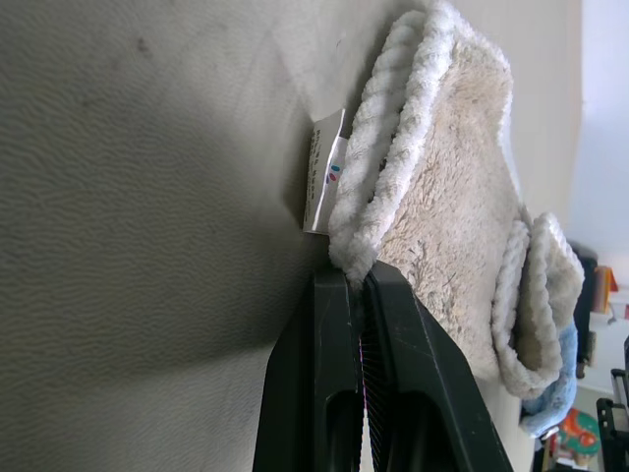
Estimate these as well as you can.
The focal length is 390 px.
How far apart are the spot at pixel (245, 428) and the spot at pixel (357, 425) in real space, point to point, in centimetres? ~3.4 cm
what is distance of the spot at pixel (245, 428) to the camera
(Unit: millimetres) About 85 mm from the camera.
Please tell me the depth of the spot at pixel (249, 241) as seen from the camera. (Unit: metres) Estimated at 0.079 m.
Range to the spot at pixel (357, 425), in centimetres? Maybe 6.2 cm.
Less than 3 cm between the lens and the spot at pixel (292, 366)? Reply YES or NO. NO.
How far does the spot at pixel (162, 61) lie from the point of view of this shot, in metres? Estimated at 0.060 m.
